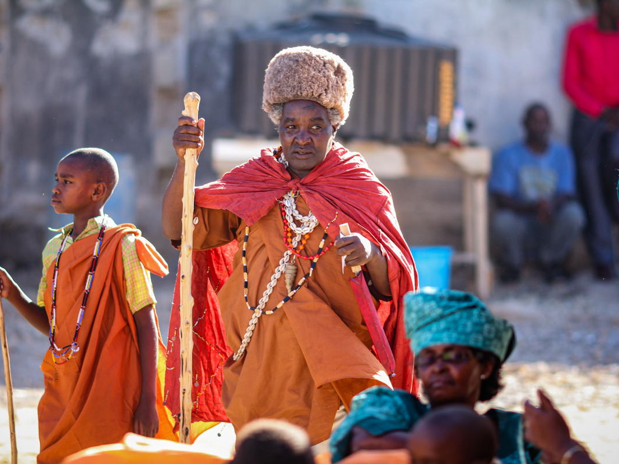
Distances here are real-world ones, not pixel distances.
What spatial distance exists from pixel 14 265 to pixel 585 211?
7.47 metres

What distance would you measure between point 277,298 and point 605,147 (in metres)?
13.6

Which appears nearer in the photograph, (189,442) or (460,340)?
(460,340)

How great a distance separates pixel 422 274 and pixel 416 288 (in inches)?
249

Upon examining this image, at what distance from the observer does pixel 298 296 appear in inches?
266

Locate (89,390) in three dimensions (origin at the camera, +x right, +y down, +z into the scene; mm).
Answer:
(-1039, 745, 7070)

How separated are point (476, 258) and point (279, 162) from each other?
35.1 feet

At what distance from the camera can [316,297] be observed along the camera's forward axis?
675cm

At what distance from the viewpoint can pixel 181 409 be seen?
22.6ft

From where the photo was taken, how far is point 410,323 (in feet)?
16.6

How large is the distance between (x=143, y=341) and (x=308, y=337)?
3.15ft

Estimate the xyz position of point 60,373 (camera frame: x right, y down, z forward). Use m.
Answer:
(-1.18, 0.67, 7.10)

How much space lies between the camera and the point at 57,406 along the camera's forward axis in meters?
7.08

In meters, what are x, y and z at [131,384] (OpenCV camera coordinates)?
(-0.84, 0.72, 7.11)

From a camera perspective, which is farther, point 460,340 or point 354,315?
point 354,315

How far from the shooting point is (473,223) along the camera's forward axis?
17.8m

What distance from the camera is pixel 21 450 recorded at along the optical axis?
885 cm

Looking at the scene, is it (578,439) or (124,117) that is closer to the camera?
(578,439)

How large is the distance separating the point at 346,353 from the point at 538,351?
8213 millimetres

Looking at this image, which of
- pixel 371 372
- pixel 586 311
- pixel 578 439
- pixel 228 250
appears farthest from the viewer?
pixel 586 311

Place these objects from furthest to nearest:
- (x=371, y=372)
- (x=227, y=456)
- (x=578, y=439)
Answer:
1. (x=578, y=439)
2. (x=371, y=372)
3. (x=227, y=456)

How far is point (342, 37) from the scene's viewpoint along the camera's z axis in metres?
18.1

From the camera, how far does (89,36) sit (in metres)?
18.7
